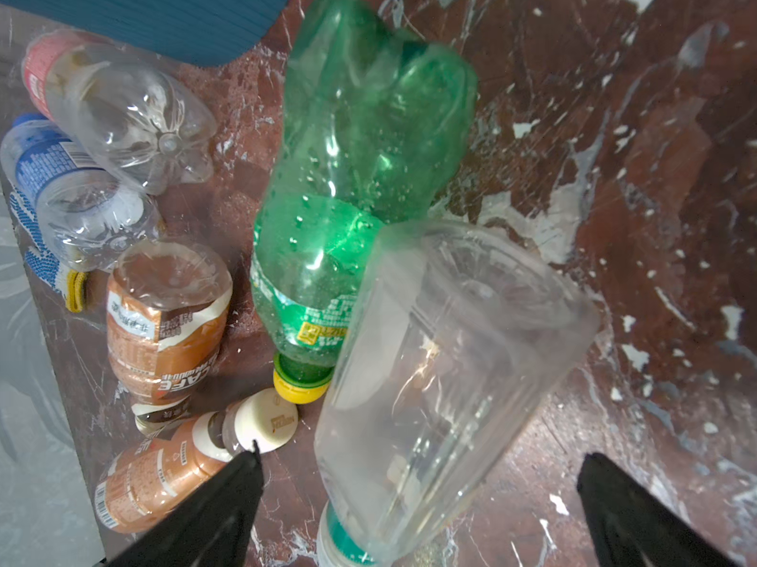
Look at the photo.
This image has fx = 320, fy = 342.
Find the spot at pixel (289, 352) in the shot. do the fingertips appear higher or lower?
lower

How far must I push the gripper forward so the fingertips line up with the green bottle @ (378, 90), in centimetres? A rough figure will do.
3 centimetres

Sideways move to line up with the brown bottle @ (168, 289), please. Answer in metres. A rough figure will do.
0.13 metres to the left

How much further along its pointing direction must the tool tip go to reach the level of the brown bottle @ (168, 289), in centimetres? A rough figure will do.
9 centimetres

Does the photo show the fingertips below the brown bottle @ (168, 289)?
yes

